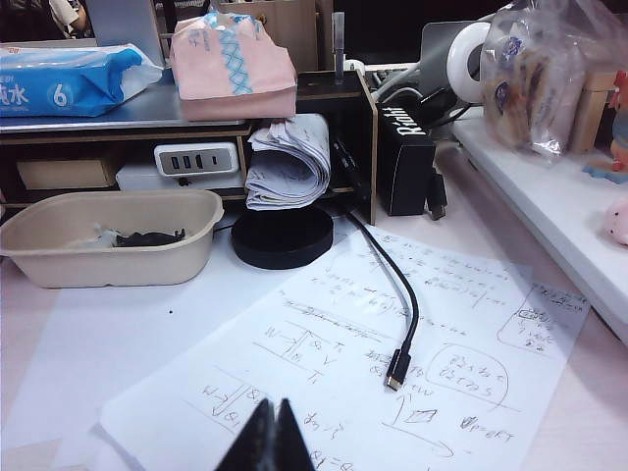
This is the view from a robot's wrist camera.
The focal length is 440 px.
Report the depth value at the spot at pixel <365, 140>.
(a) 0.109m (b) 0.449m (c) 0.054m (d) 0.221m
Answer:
b
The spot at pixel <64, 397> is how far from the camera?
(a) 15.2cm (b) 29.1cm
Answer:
b
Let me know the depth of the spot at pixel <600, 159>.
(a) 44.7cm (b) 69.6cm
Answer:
a
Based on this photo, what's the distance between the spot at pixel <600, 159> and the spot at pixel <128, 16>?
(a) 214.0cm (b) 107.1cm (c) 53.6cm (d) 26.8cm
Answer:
c
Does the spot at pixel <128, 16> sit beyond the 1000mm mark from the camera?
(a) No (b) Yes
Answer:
a
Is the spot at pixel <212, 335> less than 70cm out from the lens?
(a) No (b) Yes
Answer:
b
